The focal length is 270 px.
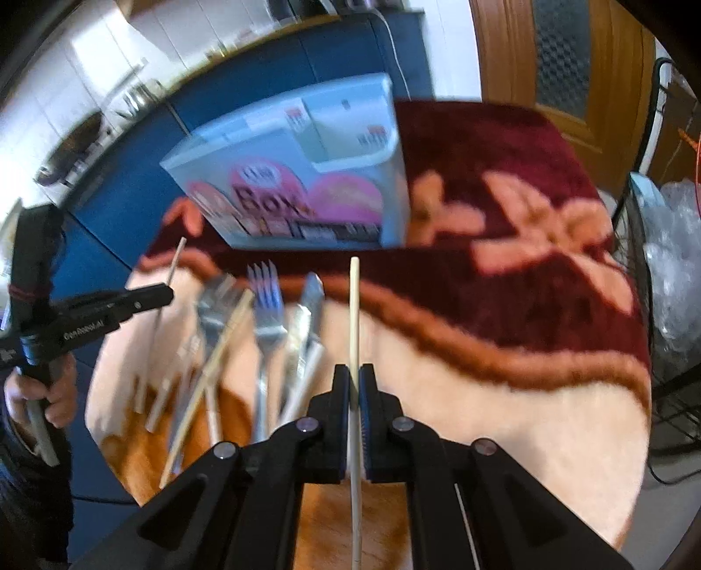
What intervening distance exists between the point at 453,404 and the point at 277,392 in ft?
0.36

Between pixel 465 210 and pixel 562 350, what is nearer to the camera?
pixel 562 350

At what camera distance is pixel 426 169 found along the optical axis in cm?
23.4

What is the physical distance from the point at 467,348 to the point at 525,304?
5.0 cm

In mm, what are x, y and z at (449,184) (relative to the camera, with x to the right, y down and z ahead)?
(90, -109, 217)

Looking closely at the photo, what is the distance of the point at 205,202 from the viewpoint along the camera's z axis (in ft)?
0.65

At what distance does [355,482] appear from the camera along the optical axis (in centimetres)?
10.5

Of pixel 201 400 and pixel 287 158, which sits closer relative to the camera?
pixel 287 158

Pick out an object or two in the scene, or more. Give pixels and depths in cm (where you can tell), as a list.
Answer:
- box [289,193]: 16.9 cm
- round cream chopstick [354,316]

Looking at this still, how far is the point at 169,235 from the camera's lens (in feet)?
1.07

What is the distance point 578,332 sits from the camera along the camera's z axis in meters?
0.12

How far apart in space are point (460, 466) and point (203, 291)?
0.786 feet

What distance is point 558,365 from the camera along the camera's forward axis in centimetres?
12.2

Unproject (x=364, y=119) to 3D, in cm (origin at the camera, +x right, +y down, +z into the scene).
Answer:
(0.9, -13.4, 16.1)

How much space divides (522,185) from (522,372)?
17.3 centimetres

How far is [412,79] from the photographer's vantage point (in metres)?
0.96

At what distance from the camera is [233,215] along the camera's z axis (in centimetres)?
20.3
